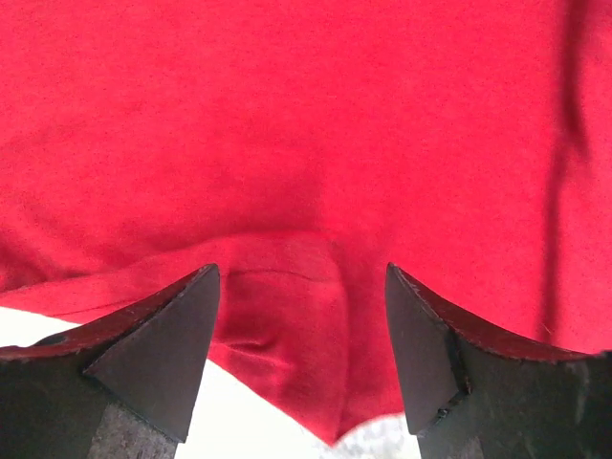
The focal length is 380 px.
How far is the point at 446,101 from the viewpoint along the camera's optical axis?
0.146 m

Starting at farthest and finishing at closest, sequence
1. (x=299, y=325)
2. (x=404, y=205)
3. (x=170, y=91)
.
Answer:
1. (x=299, y=325)
2. (x=404, y=205)
3. (x=170, y=91)

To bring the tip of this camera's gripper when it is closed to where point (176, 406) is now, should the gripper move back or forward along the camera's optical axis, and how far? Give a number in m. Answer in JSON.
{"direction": "back", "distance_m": 0.045}

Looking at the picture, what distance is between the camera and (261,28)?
136 mm

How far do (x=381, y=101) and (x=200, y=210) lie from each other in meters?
0.088

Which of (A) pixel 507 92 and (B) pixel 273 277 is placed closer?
(A) pixel 507 92

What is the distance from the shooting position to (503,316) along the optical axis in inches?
7.34

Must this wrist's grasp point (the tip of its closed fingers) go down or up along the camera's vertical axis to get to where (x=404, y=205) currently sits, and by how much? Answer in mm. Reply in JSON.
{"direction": "up", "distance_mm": 28}

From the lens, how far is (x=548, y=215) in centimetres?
16.6

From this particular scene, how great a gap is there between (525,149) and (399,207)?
2.21 inches

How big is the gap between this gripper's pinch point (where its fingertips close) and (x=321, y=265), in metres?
0.028

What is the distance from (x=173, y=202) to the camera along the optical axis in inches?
6.35

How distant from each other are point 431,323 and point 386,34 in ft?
0.347

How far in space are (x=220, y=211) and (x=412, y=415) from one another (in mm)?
108

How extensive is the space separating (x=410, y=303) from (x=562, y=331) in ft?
0.428

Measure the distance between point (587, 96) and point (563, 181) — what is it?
1.36 inches

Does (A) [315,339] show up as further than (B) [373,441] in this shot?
No

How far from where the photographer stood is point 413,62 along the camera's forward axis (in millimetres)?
141

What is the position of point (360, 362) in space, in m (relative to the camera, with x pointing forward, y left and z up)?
(0.198, -0.025, -0.072)

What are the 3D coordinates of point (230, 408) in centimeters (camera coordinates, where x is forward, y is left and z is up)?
(21.3, 4.7, -10.3)

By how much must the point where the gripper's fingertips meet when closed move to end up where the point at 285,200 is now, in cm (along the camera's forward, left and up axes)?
(1.4, 0.7, 3.0)

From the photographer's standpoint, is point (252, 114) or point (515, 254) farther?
point (515, 254)

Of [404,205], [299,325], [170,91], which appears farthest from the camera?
[299,325]

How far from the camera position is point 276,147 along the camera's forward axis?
0.153 m

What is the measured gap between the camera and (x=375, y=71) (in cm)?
14.3

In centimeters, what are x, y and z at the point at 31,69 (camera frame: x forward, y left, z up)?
(13.8, 10.5, 5.9)

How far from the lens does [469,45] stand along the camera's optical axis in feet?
0.454
